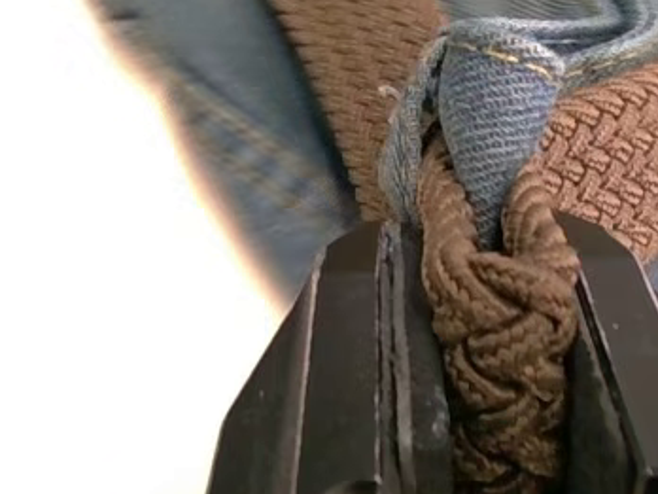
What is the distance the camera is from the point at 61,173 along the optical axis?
0.190m

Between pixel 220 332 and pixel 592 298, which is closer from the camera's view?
pixel 592 298

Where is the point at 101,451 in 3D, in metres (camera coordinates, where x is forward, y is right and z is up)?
(0.159, -0.045, -0.040)

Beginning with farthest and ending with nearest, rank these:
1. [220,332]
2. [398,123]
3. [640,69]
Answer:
[220,332] > [640,69] > [398,123]

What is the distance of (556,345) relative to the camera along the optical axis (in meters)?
0.065

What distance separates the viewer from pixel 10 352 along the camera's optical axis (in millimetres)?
172

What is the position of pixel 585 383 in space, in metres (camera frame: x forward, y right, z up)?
(0.064, 0.022, -0.012)

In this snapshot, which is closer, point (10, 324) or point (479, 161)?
point (479, 161)

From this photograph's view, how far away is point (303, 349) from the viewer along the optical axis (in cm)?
6.6

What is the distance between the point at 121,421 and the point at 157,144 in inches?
2.60

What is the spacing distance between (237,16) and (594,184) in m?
0.113

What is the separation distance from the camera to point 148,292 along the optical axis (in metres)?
0.172

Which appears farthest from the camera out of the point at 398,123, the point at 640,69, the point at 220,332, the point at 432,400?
the point at 220,332

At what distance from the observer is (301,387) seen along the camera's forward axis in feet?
0.211

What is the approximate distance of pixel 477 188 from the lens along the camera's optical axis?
0.079 m

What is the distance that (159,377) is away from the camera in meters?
0.163

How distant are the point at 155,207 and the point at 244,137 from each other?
26mm

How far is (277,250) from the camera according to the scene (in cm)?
17.0

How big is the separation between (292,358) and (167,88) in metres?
0.141

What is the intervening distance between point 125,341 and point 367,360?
0.115 meters

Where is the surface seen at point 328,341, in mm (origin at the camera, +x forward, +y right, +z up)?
(66, 0, -8)

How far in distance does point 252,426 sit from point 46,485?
0.110 metres

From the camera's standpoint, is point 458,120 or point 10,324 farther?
point 10,324
